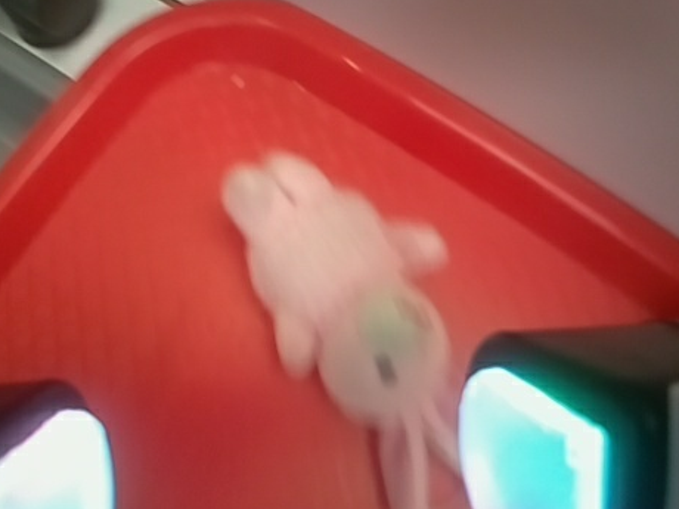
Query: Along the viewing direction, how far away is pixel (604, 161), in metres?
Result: 0.152 m.
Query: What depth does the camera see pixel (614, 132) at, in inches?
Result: 5.7 in.
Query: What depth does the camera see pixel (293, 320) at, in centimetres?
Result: 12.5 cm.
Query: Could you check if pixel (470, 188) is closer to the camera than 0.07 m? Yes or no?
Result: No.
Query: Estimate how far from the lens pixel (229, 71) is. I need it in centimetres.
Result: 16.4 cm.
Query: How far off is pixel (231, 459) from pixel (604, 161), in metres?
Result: 0.142 m.
